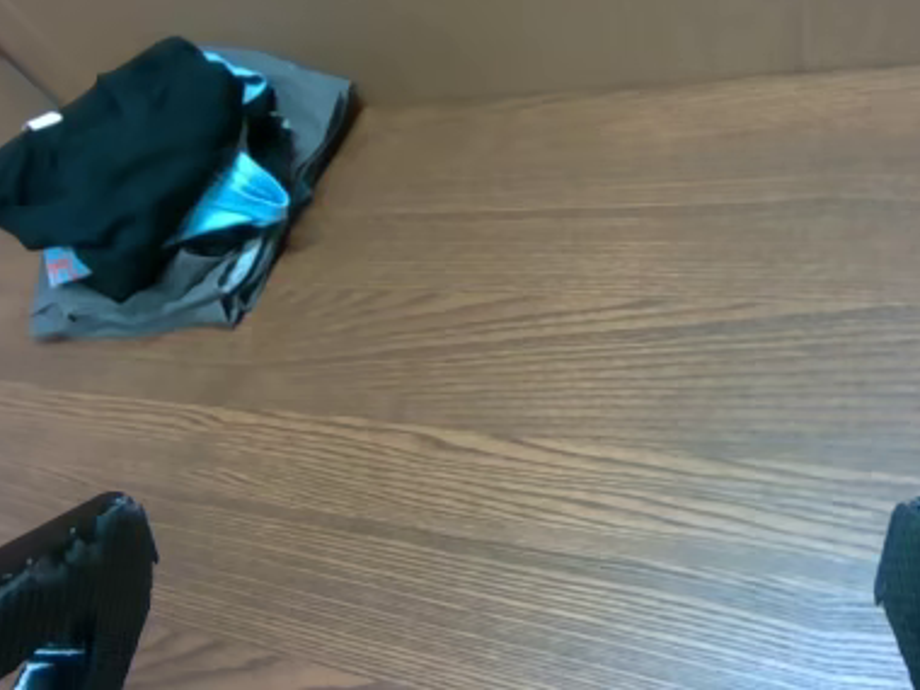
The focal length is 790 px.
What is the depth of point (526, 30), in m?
0.733
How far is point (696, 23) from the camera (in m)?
0.683
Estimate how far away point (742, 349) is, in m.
0.531
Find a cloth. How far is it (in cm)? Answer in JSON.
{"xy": [95, 182], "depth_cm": 65.4}
